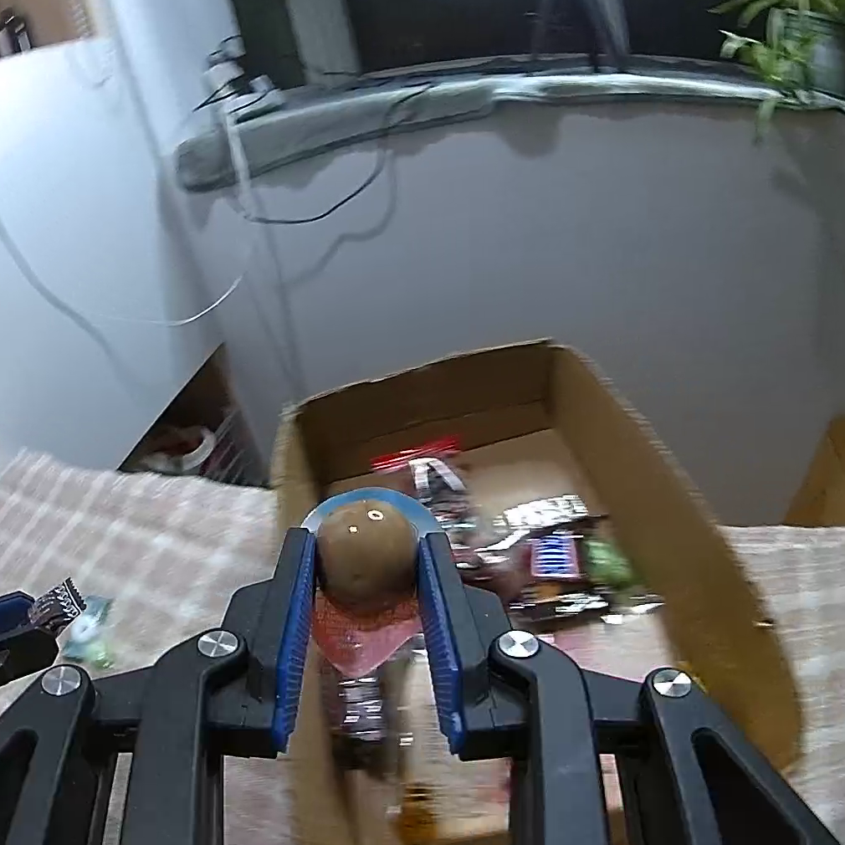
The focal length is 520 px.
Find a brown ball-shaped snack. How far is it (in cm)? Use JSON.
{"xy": [364, 542], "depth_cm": 11.4}
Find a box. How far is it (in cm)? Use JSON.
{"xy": [535, 421], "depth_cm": 31.1}
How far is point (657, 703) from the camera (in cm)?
5.8
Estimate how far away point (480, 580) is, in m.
0.194
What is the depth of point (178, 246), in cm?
69.3
